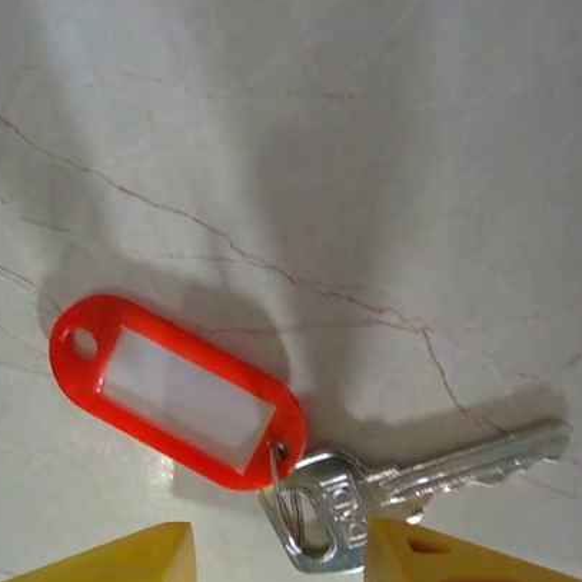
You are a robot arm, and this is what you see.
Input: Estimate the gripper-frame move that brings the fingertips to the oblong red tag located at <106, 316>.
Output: 3.0 centimetres to the left, 3.3 centimetres up, 2.2 centimetres forward
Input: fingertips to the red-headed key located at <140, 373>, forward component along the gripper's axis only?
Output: 2.0 centimetres
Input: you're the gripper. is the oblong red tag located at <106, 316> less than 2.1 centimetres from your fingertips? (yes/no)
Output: no
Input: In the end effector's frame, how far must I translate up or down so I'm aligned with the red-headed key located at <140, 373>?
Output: 2.3 centimetres up
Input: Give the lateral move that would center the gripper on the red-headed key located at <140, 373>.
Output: 2.5 centimetres to the left
